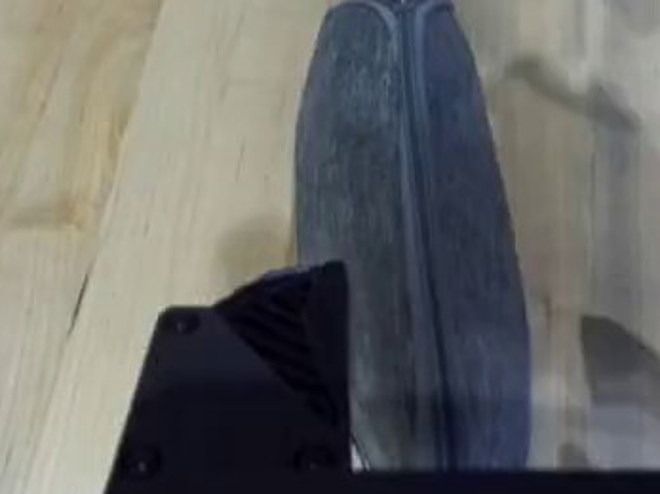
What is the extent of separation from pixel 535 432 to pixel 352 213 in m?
0.123

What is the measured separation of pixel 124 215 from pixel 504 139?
18.7cm

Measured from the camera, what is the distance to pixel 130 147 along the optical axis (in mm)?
347

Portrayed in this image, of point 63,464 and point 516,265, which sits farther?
point 63,464

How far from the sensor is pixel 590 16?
1.164ft

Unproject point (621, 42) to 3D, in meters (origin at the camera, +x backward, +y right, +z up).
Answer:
(-0.348, 0.149, 0.105)

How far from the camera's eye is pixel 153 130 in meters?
0.350

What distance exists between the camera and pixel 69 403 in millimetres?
304

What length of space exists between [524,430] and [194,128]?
0.698 ft

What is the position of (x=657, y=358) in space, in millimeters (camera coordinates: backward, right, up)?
(-291, 139, -47)

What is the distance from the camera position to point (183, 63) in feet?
1.190

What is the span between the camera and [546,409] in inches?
11.30

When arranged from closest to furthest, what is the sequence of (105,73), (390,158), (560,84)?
1. (390,158)
2. (560,84)
3. (105,73)

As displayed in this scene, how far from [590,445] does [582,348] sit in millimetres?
40

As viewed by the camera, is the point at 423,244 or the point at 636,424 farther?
the point at 636,424

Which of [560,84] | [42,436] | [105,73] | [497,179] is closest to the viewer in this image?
[497,179]

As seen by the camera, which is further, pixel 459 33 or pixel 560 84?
pixel 560 84

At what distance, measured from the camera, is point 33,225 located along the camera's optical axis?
33.6 centimetres

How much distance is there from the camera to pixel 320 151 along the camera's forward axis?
0.271 meters

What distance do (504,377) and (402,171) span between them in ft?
0.252

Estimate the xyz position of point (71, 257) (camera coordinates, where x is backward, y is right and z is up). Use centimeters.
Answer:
(-32.8, -12.1, -0.5)

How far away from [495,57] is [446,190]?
14.1 centimetres

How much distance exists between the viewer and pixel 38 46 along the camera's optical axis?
0.374 metres
